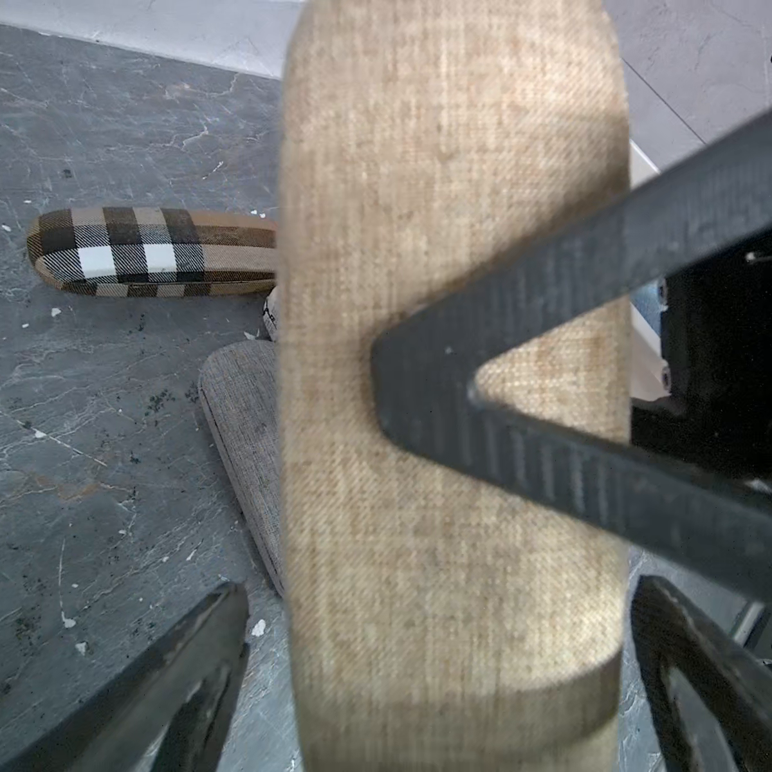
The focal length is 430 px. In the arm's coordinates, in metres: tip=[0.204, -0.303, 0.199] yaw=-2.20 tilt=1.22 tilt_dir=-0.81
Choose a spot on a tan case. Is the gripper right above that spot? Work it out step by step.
Tan case: at (444, 567)
Spot straight below the gripper: (442, 613)
Offset right in the image ≈ -0.014 m
Offset up in the image ≈ -0.001 m
Image right, in the arm's axes = (cos(yaw), sin(yaw)) = (cos(-2.20), sin(-2.20)) = (-0.589, -0.808)
Image up, in the arm's axes = (-sin(yaw), cos(yaw)) = (0.808, -0.589)
Move = offset right × image right + offset up × image up = -0.014 × (-0.589, -0.808) + (-0.001) × (0.808, -0.589) = (0.007, 0.012) m
Target = tip + move = (0.204, -0.303) + (0.007, 0.012) = (0.211, -0.291) m
Length of the move = √(0.007² + 0.012²) = 0.014 m
Lined up (within 0.02 m)? 0.014 < 0.02, so yes
